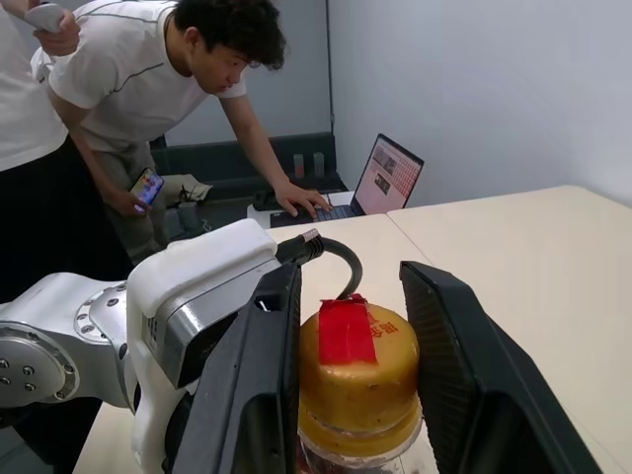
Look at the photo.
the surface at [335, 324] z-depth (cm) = 8.8
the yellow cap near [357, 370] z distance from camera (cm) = 7.7
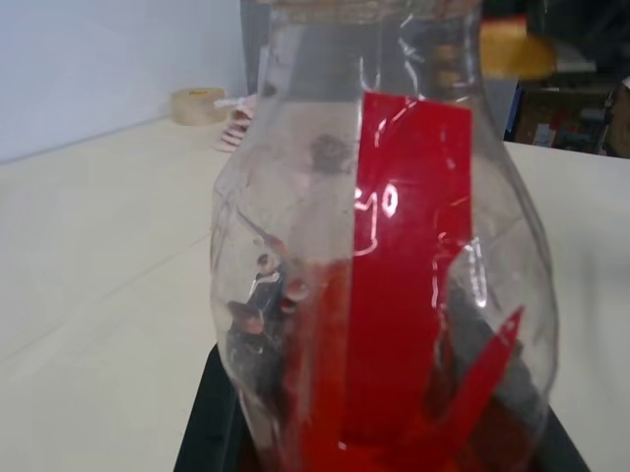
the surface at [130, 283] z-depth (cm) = 33.8
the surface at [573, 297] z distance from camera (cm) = 30.6
